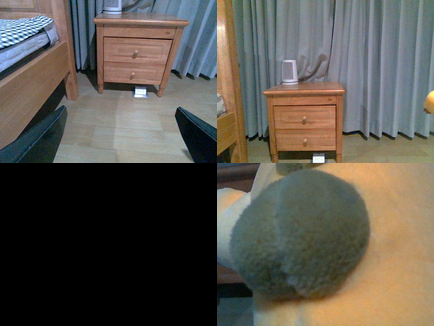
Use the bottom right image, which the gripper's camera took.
lens-to-spot at pixel column 295, row 308 distance (cm): 8.0
camera-to-spot at pixel column 298, row 205 distance (cm): 7.7
depth reading for the spot at pixel column 294, row 270 (cm): 7.2
the spot at pixel column 314, row 203 depth from viewpoint (cm): 7.6
